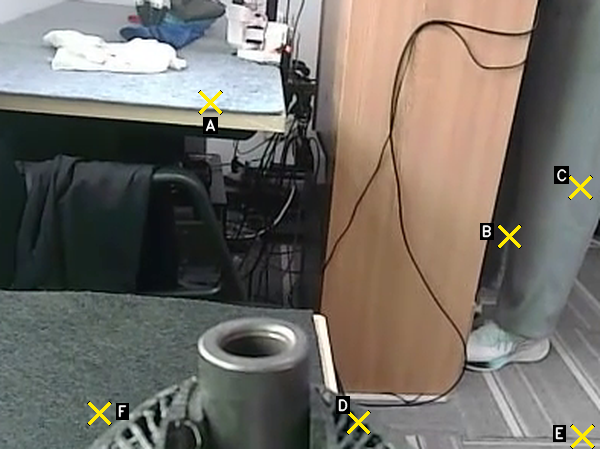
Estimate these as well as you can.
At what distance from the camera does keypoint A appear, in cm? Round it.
About 80 cm

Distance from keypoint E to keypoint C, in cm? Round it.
About 44 cm

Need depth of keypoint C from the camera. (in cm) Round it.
About 120 cm

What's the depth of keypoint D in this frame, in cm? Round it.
About 11 cm

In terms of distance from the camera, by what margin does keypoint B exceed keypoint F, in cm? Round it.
About 99 cm

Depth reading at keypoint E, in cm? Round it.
About 122 cm

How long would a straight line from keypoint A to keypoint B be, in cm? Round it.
About 74 cm

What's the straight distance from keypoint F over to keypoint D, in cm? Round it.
About 25 cm

